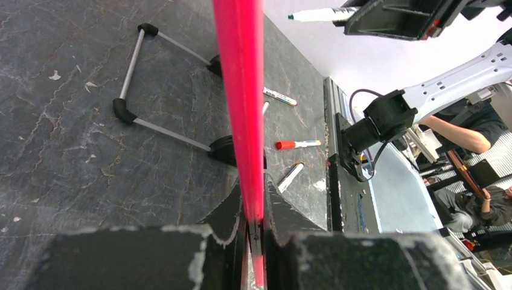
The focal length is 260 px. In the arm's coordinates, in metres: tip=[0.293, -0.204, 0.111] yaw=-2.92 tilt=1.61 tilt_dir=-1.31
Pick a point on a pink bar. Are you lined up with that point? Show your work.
Pink bar: pixel (239, 14)
Where the gripper would land, going straight down: (174, 238)
Gap right in the picture ≈ -0.068 m, after correcting for the viewing angle (in raw pixels, the point is right of the landing spot)
Gap up in the picture ≈ -0.042 m, after correcting for the viewing angle (in raw pixels, the point is above the landing spot)
Picture right, in the arm's axes = (cos(yaw), sin(yaw)) = (cos(-2.92), sin(-2.92)) = (-0.976, -0.220)
Picture up, in the arm's axes = (-sin(yaw), cos(yaw)) = (0.220, -0.976)
Move = gap right × picture right + gap up × picture up = -0.068 × (-0.976, -0.220) + (-0.042) × (0.220, -0.976) = (0.057, 0.056) m
Target = tip + move = (0.293, -0.204) + (0.057, 0.056) = (0.350, -0.148) m
Length of the move = √(0.057² + 0.056²) = 0.080 m
Lined up (within 0.02 m)? 0.080 ≥ 0.02, so no
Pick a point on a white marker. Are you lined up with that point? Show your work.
White marker: pixel (328, 14)
Where the gripper would land, going straight down: (174, 238)
Gap right in the picture ≈ 0.020 m
Gap up in the picture ≈ 0.136 m
Picture right, in the arm's axes = (cos(yaw), sin(yaw)) = (cos(-2.92), sin(-2.92)) = (-0.976, -0.220)
Picture up, in the arm's axes = (-sin(yaw), cos(yaw)) = (0.220, -0.976)
Move = gap right × picture right + gap up × picture up = 0.020 × (-0.976, -0.220) + 0.136 × (0.220, -0.976) = (0.010, -0.137) m
Target = tip + move = (0.293, -0.204) + (0.010, -0.137) = (0.303, -0.341) m
Length of the move = √(0.010² + (-0.137)²) = 0.137 m
Lined up (within 0.02 m)? 0.137 ≥ 0.02, so no
